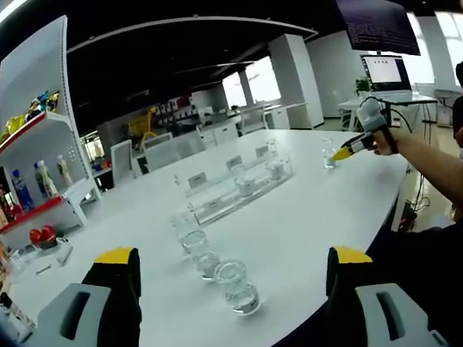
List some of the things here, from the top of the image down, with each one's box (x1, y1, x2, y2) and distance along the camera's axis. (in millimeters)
1. green potted plant: [355, 77, 371, 96]; 2124 mm
2. white chair: [333, 90, 356, 131]; 2199 mm
3. white chair: [241, 107, 268, 135]; 3006 mm
4. white chair: [145, 132, 205, 171]; 1277 mm
5. white chair: [141, 133, 173, 152]; 2234 mm
6. clear glass jar: [322, 137, 336, 169]; 532 mm
7. white chair: [110, 139, 134, 187]; 1375 mm
8. clear glass jar: [266, 160, 285, 181]; 547 mm
9. clear glass jar: [180, 231, 210, 256]; 253 mm
10. clear glass jar: [214, 260, 260, 315]; 179 mm

